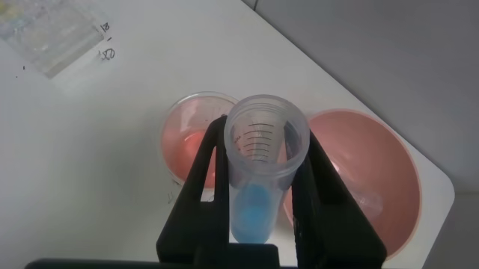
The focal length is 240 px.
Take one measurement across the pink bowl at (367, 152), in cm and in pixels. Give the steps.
Actual size ≈ 13.5 cm
Edge pixels: (341, 109), (414, 230)
Apparent size = sqrt((414 - 341)^2 + (230 - 109)^2) = 141 px
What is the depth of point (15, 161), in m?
0.251
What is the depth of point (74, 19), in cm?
29.8
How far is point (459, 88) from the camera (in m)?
0.245
